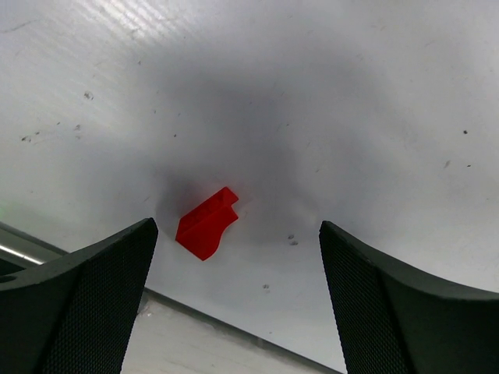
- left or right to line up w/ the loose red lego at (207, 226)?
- left
